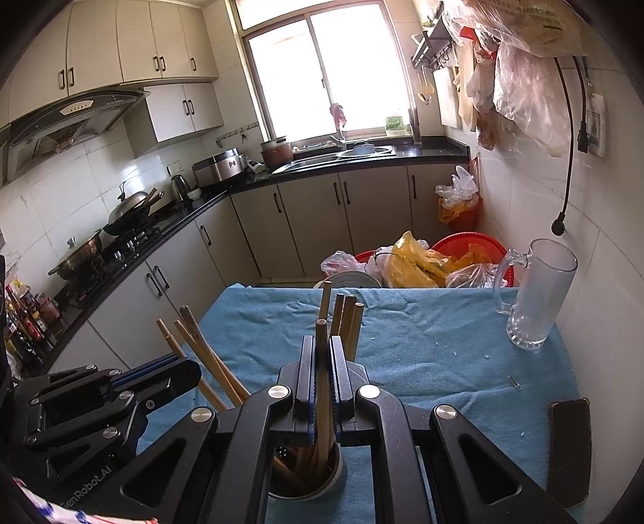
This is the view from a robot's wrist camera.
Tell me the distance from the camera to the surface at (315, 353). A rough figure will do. The surface at (315, 353) sits about 0.1 m away.
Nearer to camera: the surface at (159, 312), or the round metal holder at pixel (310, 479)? The round metal holder at pixel (310, 479) is nearer.
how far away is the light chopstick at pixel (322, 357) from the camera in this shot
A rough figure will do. 0.1 m or so.
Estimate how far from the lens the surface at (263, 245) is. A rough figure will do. Estimated at 1.7 m.
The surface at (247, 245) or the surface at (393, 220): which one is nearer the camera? It looks like the surface at (393, 220) is nearer.
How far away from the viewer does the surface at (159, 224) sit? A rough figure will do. It's about 1.2 m away.
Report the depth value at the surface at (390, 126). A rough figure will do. Roughly 1.5 m from the viewpoint.
